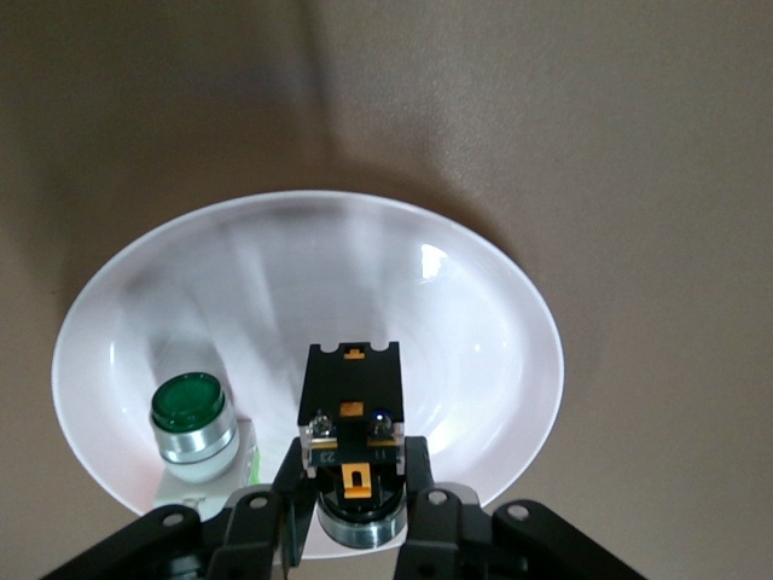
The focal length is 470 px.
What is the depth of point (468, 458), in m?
0.214
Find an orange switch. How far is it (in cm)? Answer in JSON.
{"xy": [350, 405], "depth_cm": 12.8}
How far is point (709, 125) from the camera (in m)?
0.147
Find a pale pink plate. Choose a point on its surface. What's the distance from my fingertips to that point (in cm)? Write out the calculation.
Where the fingertips would meet: at (358, 462), depth: about 16.4 cm
Pale pink plate: at (470, 338), depth: about 17.6 cm
Forward = object depth - fingertip depth = 17.6 - 16.4 = 1.2 cm
Right of the fingertips: about 4.1 cm
Down from the fingertips: about -4.2 cm
Distance = sqrt(forward^2 + right^2 + down^2) = sqrt(1.2^2 + 4.1^2 + (-4.2)^2) = 6.0 cm
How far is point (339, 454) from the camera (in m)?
0.126
